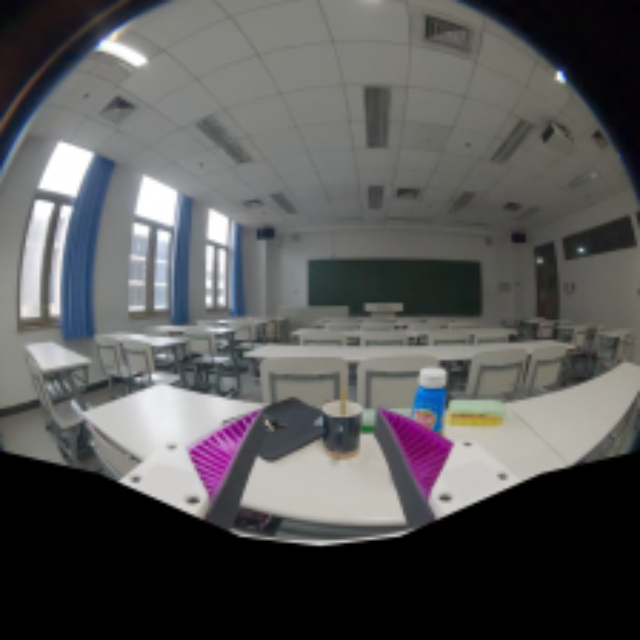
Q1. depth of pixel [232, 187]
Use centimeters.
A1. I'd say 376 cm.

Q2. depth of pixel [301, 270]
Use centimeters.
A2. I'd say 675 cm.

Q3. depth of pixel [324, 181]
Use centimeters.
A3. I'd say 372 cm.

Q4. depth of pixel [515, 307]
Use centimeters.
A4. I'd say 533 cm.

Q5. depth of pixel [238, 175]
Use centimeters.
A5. I'd say 335 cm.

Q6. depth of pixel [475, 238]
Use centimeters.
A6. I'd say 561 cm.

